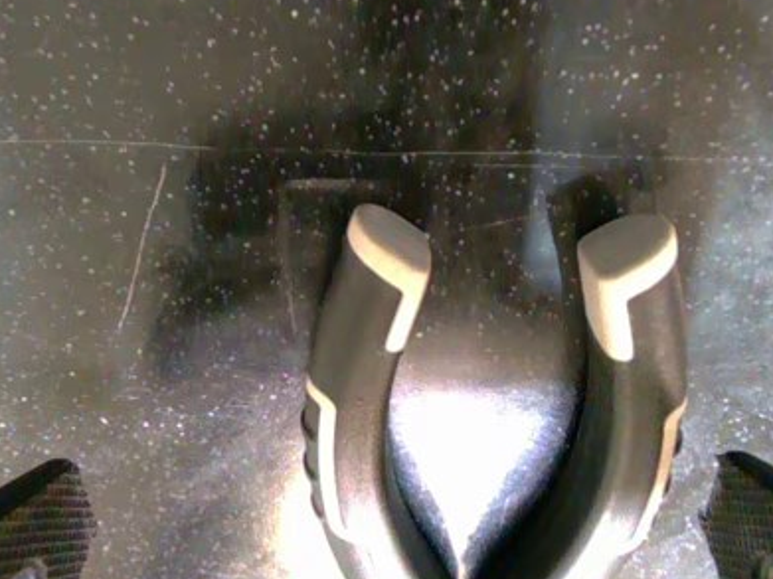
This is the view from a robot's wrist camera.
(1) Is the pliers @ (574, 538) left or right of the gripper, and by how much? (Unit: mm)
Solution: Right: 31 millimeters
